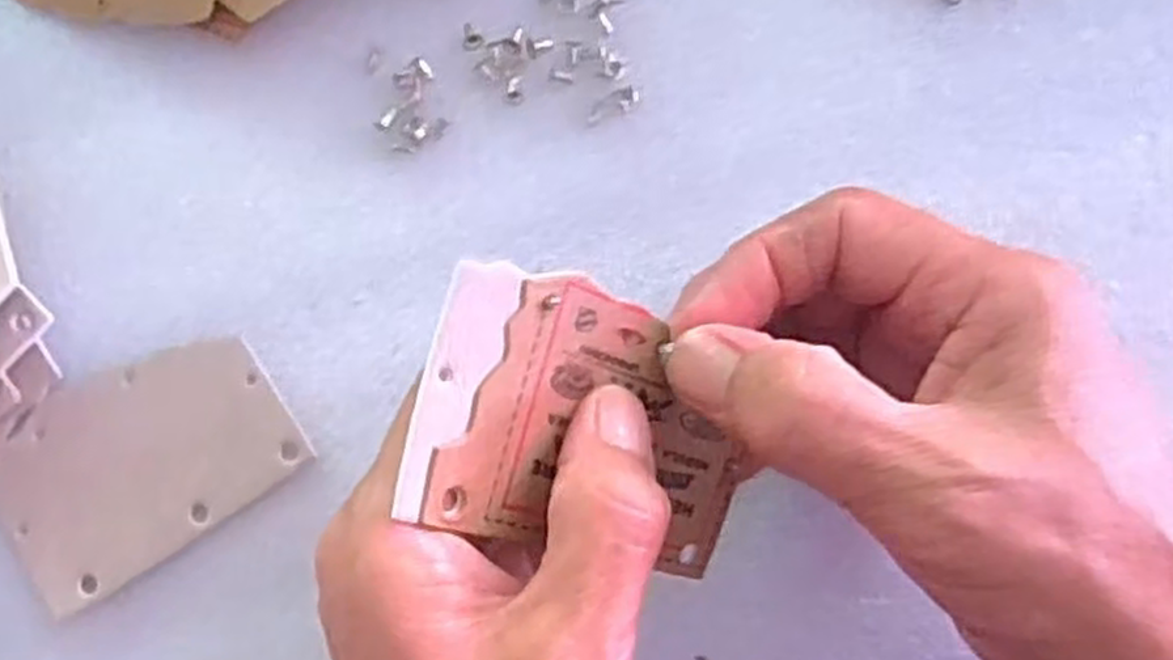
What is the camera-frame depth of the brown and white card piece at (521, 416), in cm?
21.4
